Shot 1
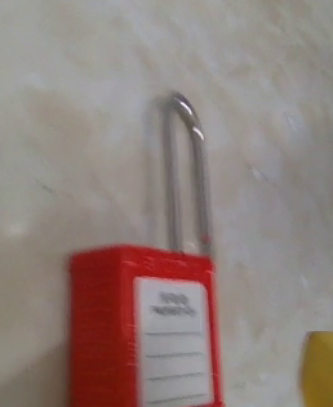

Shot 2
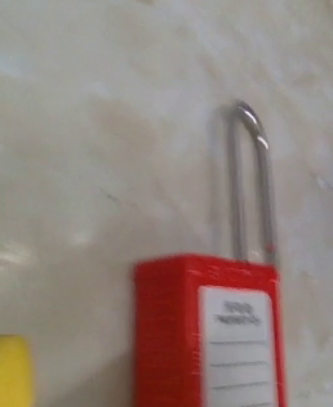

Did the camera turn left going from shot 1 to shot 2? Yes.
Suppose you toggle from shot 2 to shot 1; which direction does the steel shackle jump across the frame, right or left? Left.
